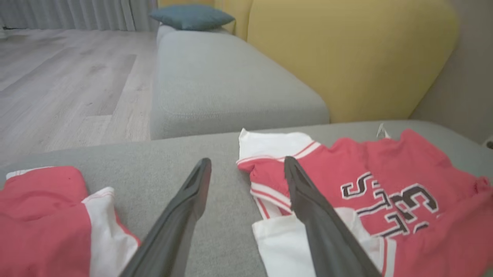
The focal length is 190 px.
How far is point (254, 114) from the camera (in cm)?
52.9
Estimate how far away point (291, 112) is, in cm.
56.8
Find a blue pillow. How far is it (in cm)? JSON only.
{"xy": [190, 17], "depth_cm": 128.6}
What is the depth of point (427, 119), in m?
0.66
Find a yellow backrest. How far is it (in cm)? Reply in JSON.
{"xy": [365, 48], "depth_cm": 53.8}
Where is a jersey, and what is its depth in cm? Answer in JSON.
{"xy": [391, 178], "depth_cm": 28.0}
